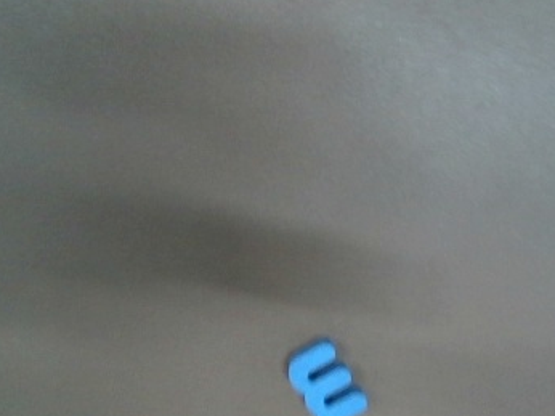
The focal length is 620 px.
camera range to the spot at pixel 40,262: 27.9 cm.
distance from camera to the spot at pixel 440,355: 27.7 cm.
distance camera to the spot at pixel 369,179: 26.2 cm.
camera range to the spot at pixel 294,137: 26.0 cm.
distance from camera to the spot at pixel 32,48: 26.0 cm.
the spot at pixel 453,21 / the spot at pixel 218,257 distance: 13.9 cm.
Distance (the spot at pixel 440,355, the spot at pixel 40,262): 18.2 cm.
